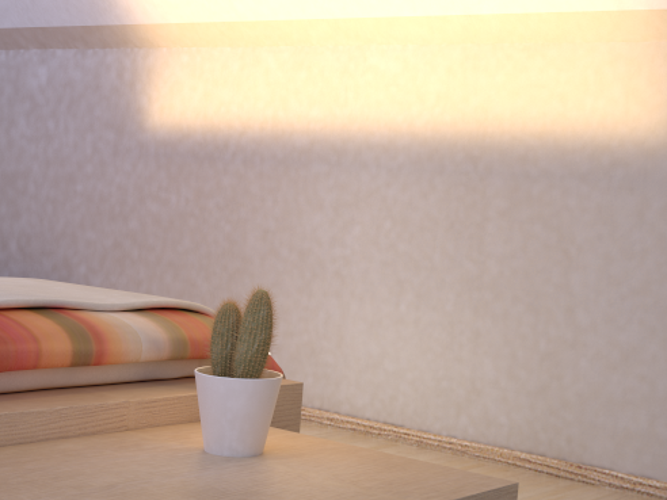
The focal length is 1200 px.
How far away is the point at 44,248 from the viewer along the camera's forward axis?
489 cm

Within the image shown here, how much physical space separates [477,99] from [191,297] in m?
1.35

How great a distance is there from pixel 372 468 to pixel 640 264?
1.57 metres

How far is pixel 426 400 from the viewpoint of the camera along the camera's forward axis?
3.70 m

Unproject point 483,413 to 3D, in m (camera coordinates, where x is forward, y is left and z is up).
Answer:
(3.57, -0.45, -0.49)

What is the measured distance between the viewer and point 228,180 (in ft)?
14.0

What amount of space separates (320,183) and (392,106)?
0.37 m

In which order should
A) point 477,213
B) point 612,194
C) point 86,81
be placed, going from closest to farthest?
1. point 612,194
2. point 477,213
3. point 86,81

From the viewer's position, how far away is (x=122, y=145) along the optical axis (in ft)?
15.1

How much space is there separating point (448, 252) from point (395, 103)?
51 centimetres

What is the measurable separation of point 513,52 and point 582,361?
3.04 feet

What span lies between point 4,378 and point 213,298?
2.24 meters

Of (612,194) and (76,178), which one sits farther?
(76,178)

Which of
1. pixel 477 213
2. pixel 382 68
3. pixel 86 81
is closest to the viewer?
pixel 477 213

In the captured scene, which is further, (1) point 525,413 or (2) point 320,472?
(1) point 525,413

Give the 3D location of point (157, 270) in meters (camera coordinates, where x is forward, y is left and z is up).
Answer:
(4.47, 0.64, -0.08)

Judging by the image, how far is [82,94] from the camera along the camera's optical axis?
15.6ft

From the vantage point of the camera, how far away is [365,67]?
3881 millimetres

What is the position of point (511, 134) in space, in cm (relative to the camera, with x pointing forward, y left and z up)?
(353, -52, 34)

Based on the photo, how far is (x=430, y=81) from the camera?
12.2 ft

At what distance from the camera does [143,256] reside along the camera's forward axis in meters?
4.52

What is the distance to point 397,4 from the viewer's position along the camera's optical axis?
3.68 m

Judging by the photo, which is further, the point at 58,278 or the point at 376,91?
the point at 58,278
